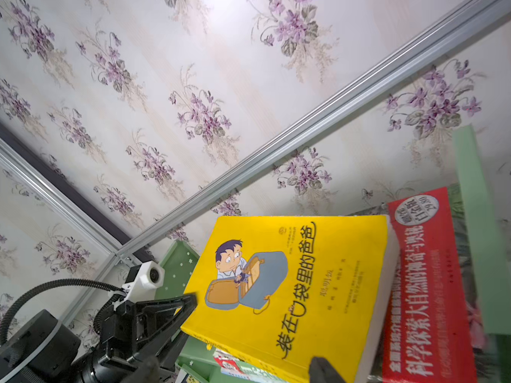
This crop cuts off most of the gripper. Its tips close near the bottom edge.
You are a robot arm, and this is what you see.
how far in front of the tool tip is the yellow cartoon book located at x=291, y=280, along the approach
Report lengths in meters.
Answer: About 0.131 m along the axis.
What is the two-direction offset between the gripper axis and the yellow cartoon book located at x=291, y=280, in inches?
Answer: The gripper should go 2.2 in to the right and 2.5 in down.
